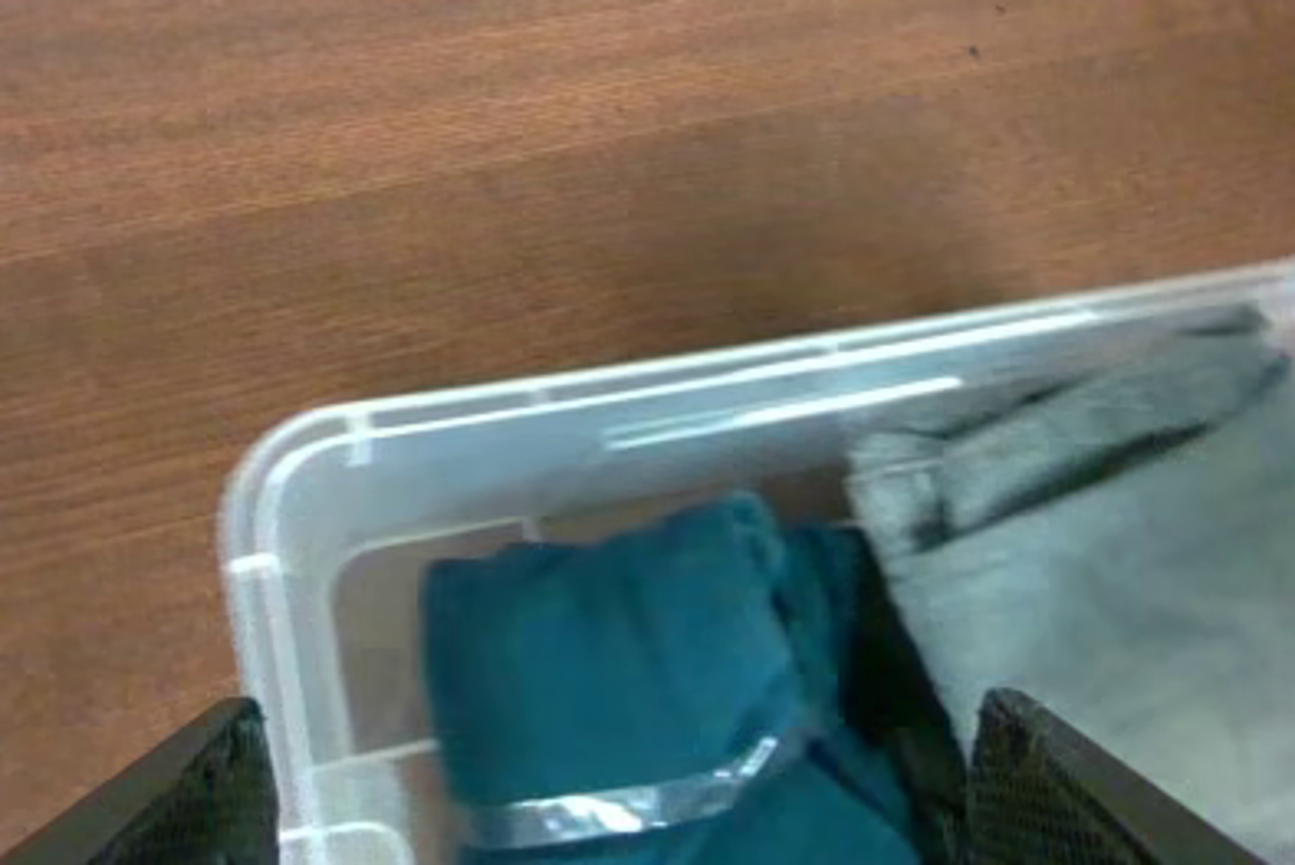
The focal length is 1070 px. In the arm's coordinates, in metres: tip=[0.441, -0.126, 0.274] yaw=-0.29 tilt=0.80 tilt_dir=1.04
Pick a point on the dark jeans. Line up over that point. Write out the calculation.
Dark jeans: pixel (629, 702)
Spot straight below the gripper: (437, 730)
Offset right in the image: about 0.049 m
Offset up in the image: about 0.007 m
Image right, in the arm's axes = (cos(yaw), sin(yaw)) = (cos(-0.29), sin(-0.29)) = (0.958, -0.286)
Image up, in the arm's axes = (-sin(yaw), cos(yaw)) = (0.286, 0.958)
Move = offset right * image right + offset up * image up = 0.049 * (0.958, -0.286) + 0.007 * (0.286, 0.958) = (0.049, -0.007) m
Target = tip + move = (0.441, -0.126) + (0.049, -0.007) = (0.490, -0.133) m
Distance to move = sqrt(0.049^2 + (-0.007)^2) = 0.049 m
Lined up already (within 0.02 m)? 0.049 >= 0.02, so no
